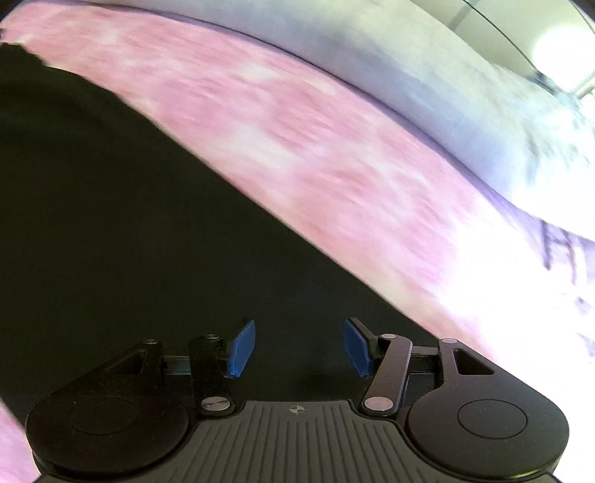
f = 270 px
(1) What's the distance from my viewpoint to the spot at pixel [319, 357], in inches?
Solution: 8.0 inches
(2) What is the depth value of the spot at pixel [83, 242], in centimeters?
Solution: 17.2 centimeters
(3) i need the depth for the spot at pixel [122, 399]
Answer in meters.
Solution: 0.053 meters
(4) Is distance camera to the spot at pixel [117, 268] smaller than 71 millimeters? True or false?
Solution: false
